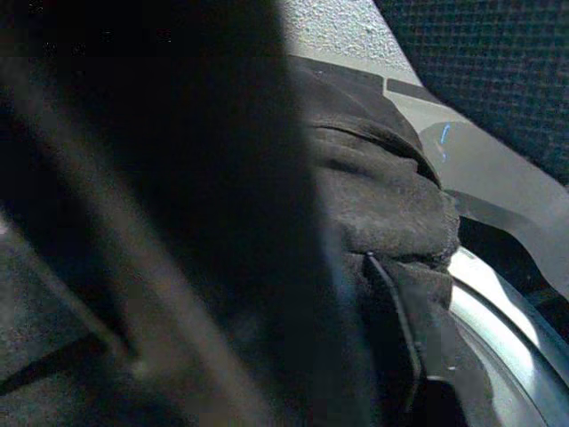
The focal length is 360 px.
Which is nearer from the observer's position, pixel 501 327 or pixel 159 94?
pixel 159 94

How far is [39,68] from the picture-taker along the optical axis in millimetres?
82

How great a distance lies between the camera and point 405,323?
0.077 meters

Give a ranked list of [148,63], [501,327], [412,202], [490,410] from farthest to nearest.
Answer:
[501,327]
[412,202]
[148,63]
[490,410]

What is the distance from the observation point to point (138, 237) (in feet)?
0.289

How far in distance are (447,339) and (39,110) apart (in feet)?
0.345

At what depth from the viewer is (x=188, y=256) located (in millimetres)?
90

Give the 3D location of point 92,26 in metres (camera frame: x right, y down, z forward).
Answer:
(-0.047, -0.045, 0.087)

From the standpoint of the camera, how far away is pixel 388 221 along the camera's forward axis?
0.116 metres

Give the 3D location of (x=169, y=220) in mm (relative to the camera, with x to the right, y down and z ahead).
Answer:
(-29, 3, 90)

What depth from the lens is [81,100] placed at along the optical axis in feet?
0.277

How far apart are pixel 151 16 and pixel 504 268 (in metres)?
0.352

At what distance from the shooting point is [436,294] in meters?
0.116

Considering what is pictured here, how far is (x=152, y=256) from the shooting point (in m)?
0.088

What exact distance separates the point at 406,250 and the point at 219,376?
70 mm

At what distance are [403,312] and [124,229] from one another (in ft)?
0.224

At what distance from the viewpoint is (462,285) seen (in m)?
0.341

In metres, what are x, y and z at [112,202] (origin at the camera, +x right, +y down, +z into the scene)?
(-0.042, -0.002, 0.087)

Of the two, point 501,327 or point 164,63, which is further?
point 501,327

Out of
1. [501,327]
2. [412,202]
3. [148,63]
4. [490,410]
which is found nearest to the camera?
[490,410]

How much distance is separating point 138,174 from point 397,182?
88mm
